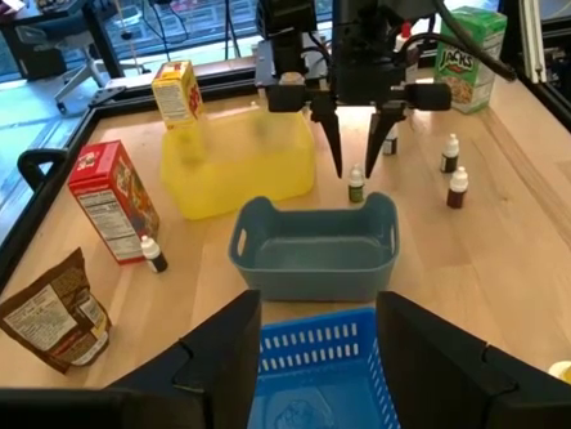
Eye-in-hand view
Q1. is the red carton thinner than 3.1 centimeters across
(yes/no)
A1. no

Q2. Estimate the actual length of the red carton.
A2. It comes to about 13.6 centimeters.

Q3. Which is more close to camera, the brown packet or the red carton?
A3. That would be the brown packet.

